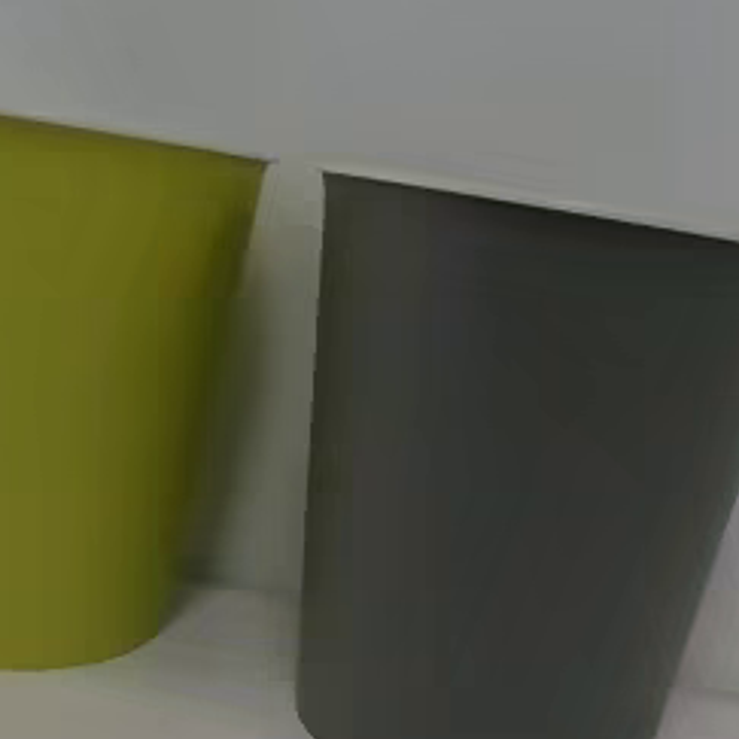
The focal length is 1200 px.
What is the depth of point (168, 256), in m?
0.48
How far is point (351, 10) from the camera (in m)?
0.57
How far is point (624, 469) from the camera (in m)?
0.42
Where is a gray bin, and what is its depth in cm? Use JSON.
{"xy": [521, 488], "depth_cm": 42.2}
